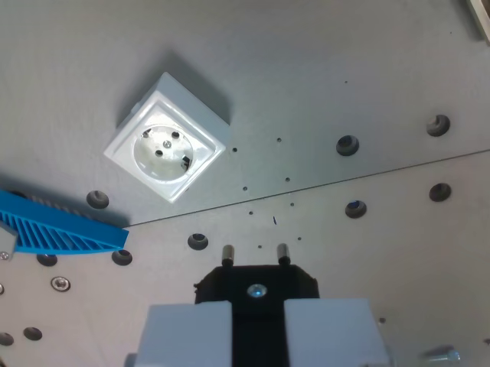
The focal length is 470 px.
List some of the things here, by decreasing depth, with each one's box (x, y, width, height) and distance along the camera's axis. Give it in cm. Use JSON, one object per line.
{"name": "metal bolt", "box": [51, 276, 19, 16], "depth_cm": 43.2}
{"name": "blue plastic part", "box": [0, 190, 129, 65], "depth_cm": 37.0}
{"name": "white power socket", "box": [104, 73, 126, 130], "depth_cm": 33.1}

